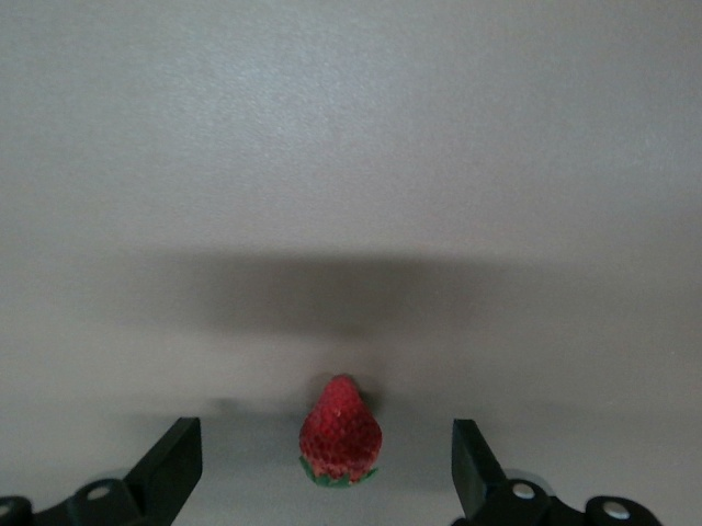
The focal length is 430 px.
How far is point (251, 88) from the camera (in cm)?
14.9
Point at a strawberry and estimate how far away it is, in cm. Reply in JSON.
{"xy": [340, 433], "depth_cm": 15.3}
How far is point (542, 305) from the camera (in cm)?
17.0
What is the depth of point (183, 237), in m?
0.157
